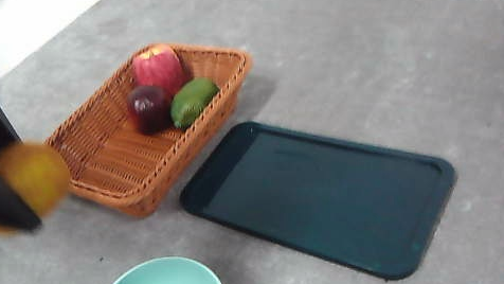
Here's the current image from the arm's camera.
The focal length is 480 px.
The red apple located at 158,67 — how wide is it in reality? Reply in plain English.
Answer:
I'd estimate 7 centimetres.
